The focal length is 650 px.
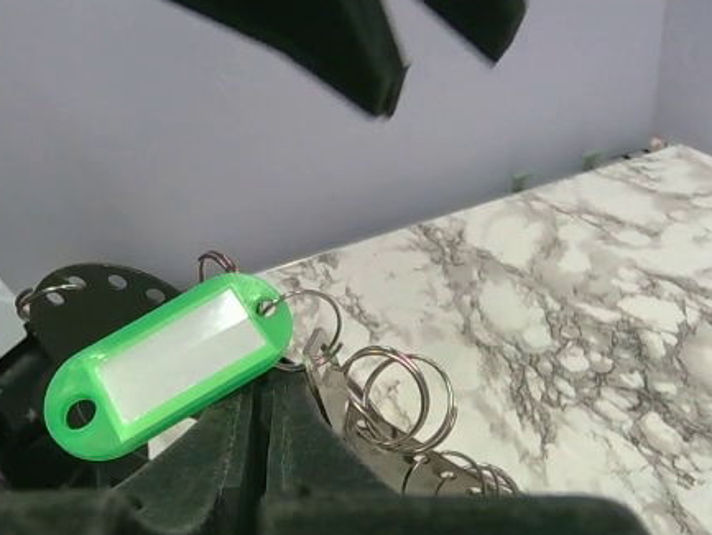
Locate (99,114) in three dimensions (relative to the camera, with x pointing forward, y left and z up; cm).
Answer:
(67.6, 27.5, 16.4)

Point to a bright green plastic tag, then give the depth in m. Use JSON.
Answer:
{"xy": [170, 364], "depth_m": 0.113}

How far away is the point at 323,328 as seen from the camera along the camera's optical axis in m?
0.640

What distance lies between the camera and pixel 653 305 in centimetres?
59.6

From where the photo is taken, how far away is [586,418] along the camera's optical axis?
493 mm

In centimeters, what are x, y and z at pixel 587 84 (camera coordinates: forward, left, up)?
(85.6, -29.2, 23.1)

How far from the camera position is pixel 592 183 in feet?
2.644

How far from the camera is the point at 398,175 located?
82.5 cm

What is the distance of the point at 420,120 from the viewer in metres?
0.801

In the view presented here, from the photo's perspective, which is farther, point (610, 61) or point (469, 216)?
point (610, 61)

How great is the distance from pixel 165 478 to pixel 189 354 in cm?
3.6

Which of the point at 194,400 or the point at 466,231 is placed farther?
the point at 466,231

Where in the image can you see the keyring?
[388,392]

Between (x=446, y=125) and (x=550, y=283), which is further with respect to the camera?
(x=446, y=125)

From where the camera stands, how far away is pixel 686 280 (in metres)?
0.617

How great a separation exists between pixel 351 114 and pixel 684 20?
420 millimetres

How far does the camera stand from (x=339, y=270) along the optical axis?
726mm

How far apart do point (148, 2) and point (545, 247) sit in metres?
0.481

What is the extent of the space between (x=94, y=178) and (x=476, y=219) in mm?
440
